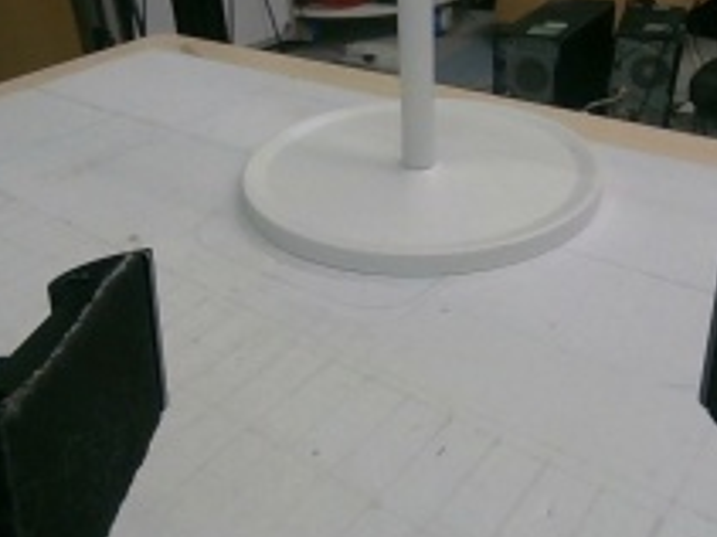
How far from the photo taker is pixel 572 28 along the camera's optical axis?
174.6cm

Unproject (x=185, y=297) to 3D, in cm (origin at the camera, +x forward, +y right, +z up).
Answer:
(35.3, -8.3, -1.4)

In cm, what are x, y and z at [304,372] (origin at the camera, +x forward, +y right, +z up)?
(30.3, -2.2, -4.2)

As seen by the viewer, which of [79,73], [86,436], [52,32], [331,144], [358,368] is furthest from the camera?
[52,32]

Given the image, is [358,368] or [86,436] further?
[358,368]

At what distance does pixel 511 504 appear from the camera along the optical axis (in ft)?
0.794

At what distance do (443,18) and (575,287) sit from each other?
3.019 metres

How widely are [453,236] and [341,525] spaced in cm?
17.0

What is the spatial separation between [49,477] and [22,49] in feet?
7.017

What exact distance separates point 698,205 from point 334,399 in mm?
240

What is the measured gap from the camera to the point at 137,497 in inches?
9.89

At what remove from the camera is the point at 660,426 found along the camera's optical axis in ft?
0.877

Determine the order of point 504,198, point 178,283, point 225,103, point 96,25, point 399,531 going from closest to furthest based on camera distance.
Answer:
point 399,531, point 178,283, point 504,198, point 225,103, point 96,25

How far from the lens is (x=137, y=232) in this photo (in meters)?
0.409

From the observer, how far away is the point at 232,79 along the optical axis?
2.048 ft

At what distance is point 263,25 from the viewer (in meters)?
2.670

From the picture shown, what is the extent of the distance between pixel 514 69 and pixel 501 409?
1626 mm

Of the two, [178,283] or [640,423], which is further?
[178,283]

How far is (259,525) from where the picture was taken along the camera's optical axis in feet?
0.789

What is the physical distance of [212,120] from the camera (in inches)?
21.64

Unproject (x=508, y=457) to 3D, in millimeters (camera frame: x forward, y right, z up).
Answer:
(259, 52, -66)

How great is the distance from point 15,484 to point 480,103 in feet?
1.590

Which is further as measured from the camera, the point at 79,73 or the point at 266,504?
the point at 79,73
